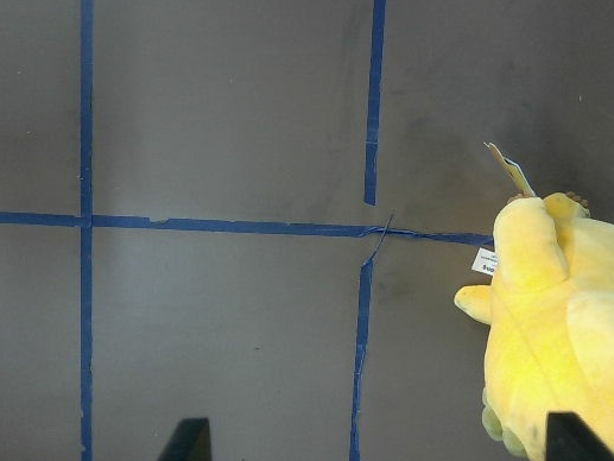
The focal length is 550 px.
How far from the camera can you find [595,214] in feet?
1.52

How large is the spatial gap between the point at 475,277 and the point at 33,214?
1.258 ft

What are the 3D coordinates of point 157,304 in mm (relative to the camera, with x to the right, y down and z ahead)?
(-130, 65, 486)

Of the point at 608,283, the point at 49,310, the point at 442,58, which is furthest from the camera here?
the point at 49,310

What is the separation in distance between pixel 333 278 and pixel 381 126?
13.6 cm

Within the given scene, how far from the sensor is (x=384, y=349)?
1.581 feet

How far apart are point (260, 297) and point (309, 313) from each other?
4.4 cm

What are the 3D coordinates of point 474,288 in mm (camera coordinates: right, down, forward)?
(139, 48, 452)

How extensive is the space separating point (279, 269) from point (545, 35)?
298 mm

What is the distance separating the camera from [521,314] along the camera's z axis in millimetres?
331

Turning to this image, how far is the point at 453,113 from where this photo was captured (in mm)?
459

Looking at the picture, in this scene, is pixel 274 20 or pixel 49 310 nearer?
pixel 274 20

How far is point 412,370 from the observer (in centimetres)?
48.2

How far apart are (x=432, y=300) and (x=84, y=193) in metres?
0.31

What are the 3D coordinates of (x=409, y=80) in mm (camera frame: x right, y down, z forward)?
(86, -126, 458)

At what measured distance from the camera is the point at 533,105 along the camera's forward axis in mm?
456

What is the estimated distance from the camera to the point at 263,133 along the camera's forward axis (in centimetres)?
46.8

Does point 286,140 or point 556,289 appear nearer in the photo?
point 556,289

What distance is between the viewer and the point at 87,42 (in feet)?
1.53

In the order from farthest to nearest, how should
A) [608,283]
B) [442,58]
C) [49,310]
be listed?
[49,310] > [442,58] > [608,283]

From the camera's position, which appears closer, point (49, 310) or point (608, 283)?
point (608, 283)

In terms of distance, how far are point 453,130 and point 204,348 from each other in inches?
11.24

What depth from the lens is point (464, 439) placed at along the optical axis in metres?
0.49
